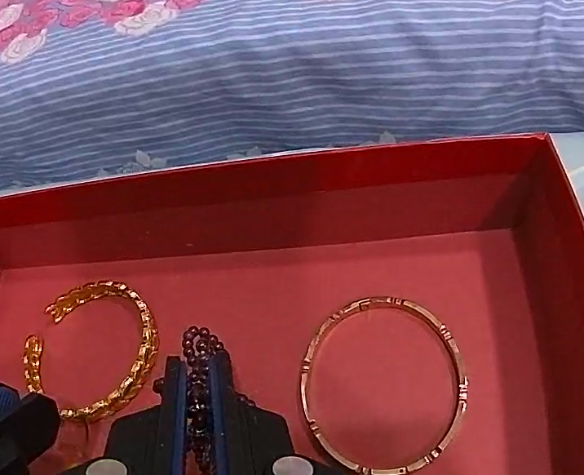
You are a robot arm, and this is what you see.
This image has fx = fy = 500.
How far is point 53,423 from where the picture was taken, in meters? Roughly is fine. Its depth is about 0.13 m.
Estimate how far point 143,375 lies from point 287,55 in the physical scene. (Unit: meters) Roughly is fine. My estimate is 0.16 m.
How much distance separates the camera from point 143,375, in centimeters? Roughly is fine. About 17 cm from the camera.
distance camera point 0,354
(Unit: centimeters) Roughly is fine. It's 19 cm away.
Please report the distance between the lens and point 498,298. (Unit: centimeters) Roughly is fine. Approximately 17 cm.
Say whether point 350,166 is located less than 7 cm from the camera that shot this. No.
